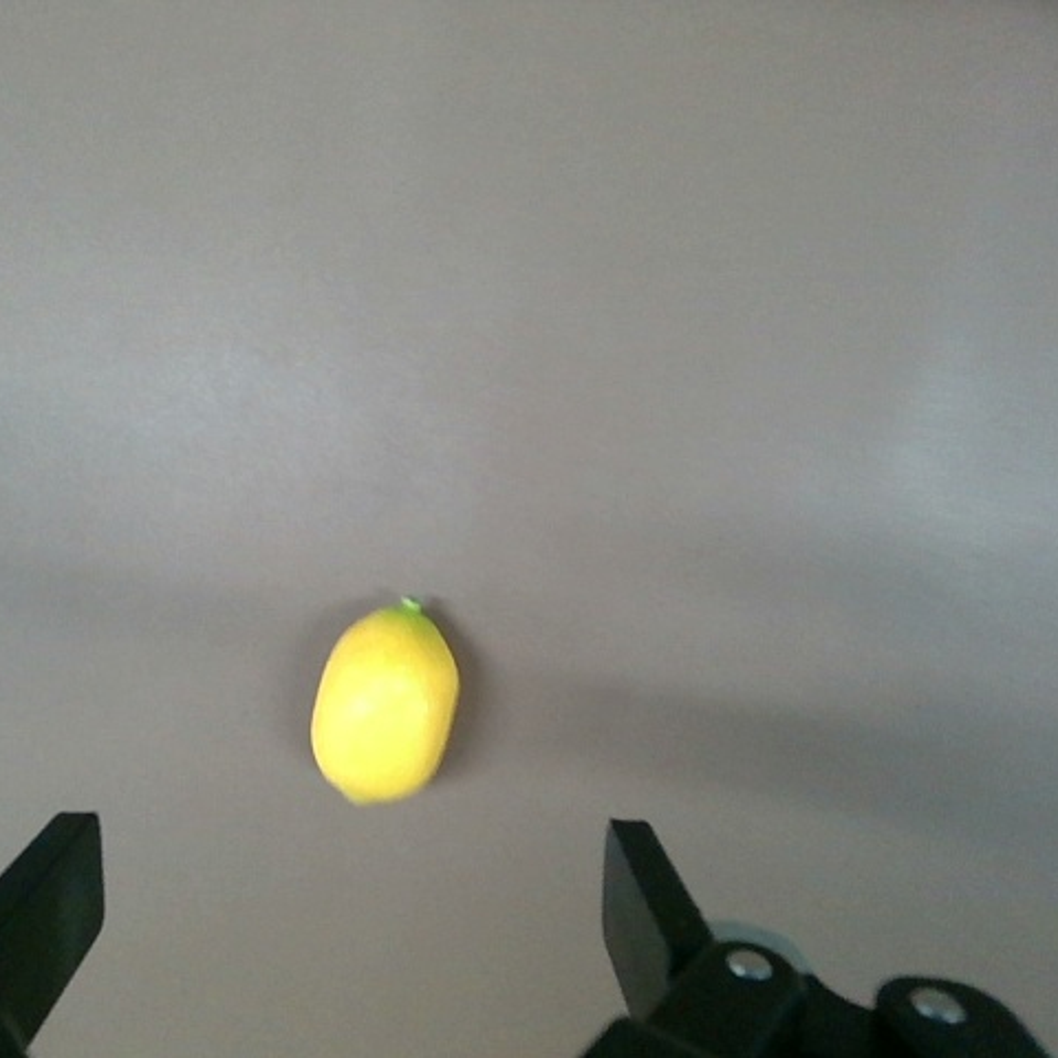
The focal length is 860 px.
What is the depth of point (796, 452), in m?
0.38
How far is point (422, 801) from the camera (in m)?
0.41
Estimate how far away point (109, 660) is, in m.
0.43
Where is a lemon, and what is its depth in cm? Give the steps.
Pixel: (389, 688)
Edge pixels: (364, 802), (407, 599)
Size in the image = √((407 - 364)² + (802 - 599)²) = 208 px
Real size ≈ 8.9 cm
Depth = focal length × real size / size in the image = 860 × 8.9 / 208 = 36.8 cm
